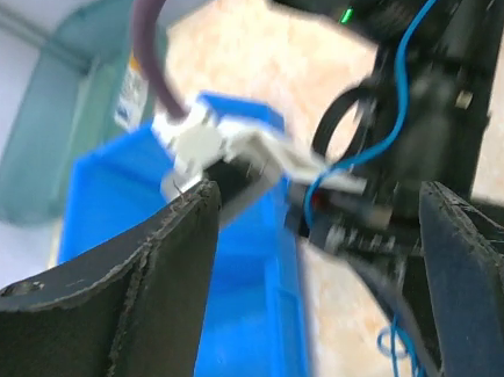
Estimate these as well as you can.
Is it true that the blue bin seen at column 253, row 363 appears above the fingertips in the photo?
No
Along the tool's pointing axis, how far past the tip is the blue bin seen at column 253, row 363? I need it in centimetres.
Approximately 5.3 centimeters
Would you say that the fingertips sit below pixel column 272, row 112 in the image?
Yes
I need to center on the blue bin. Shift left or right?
Left
